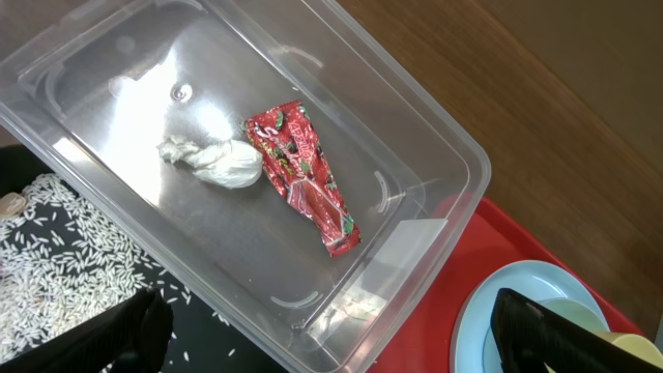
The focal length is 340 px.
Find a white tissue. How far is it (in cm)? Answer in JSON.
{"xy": [226, 164], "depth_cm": 24.5}
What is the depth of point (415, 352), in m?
0.294
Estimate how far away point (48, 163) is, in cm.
15.6
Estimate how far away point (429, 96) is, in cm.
22.7
